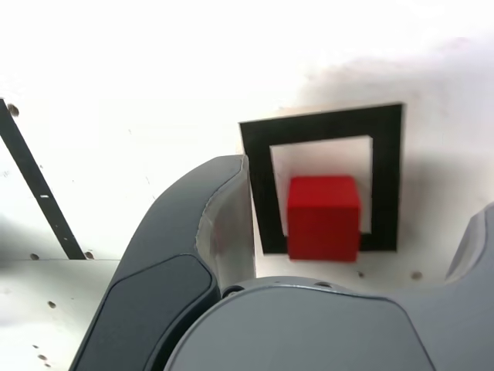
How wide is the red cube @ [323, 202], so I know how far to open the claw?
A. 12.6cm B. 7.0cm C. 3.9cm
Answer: C
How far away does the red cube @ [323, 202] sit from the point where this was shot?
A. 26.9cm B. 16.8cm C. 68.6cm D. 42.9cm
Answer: B
